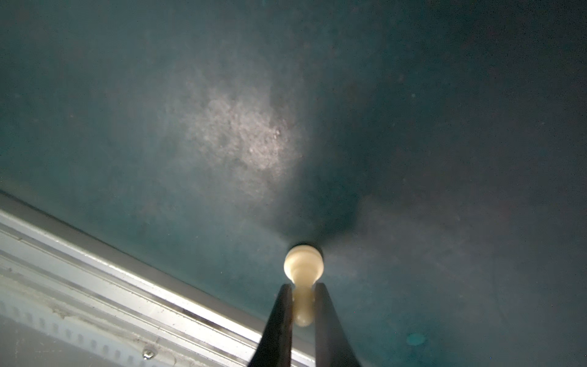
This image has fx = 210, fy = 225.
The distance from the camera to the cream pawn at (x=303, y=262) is 0.108m.
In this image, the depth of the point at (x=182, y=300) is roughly 0.145m.
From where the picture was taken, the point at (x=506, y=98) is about 0.075m away.
